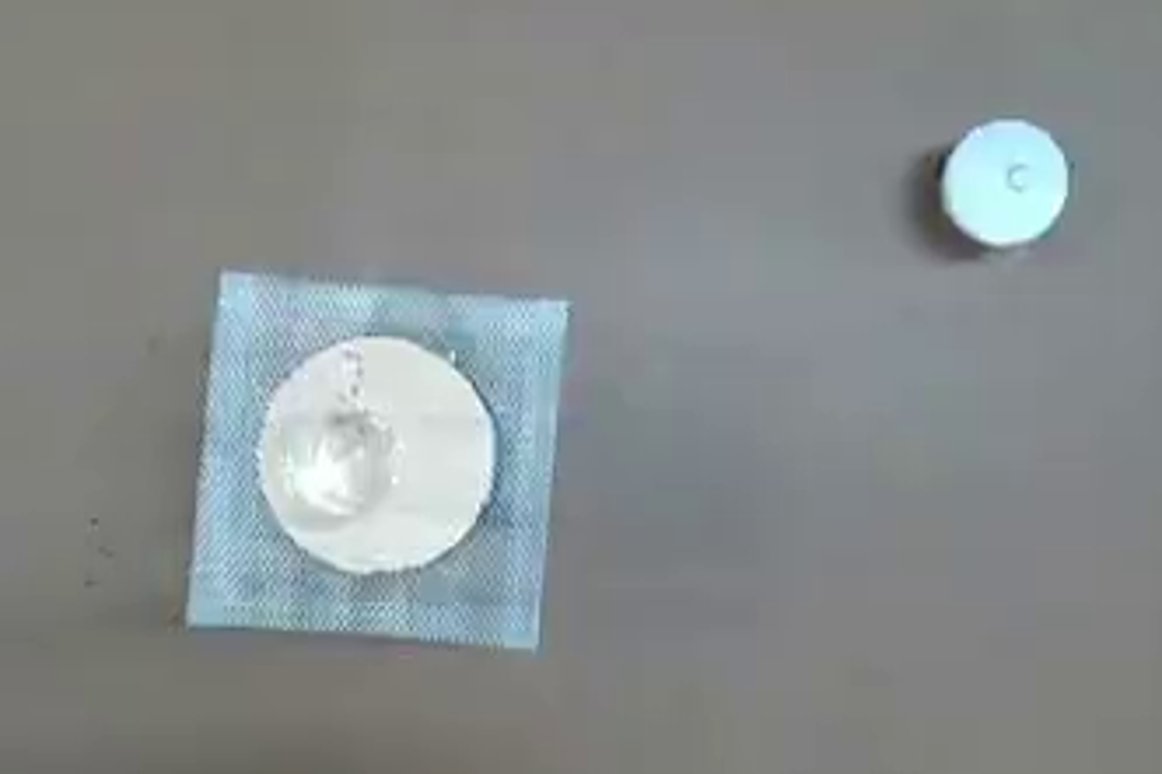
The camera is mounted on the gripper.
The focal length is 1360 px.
If one sentence says the small white cap @ (1009, 166) is not left of centre and another says the small white cap @ (1009, 166) is not right of centre, which sentence is wrong, the first or the second? The second.
To centre the small white cap @ (1009, 166) by trimming the frame, which side should I trim, right or left? Left.
